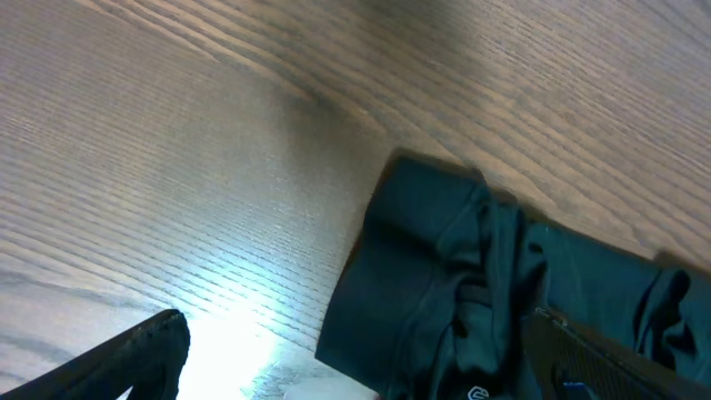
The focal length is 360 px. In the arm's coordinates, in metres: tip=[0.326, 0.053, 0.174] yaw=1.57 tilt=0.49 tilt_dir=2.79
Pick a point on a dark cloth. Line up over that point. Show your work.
Dark cloth: at (458, 262)
Going straight down, the gripper lands at: (314, 244)
Offset right in the picture ≈ 0.112 m
Offset up in the picture ≈ -0.015 m
Picture right, in the arm's axes = (cos(yaw), sin(yaw)) = (cos(1.57), sin(1.57)) = (0.001, 1.000)
Picture up, in the arm's axes = (-sin(yaw), cos(yaw)) = (-1.000, 0.001)
Move = offset right × picture right + offset up × picture up = 0.112 × (0.001, 1.000) + (-0.015) × (-1.000, 0.001) = (0.015, 0.112) m
Target = tip + move = (0.326, 0.053) + (0.015, 0.112) = (0.341, 0.165) m
Length of the move = √(0.015² + 0.112²) = 0.113 m
Lined up before moving (within 0.02 m)? 0.113 ≥ 0.02, so no
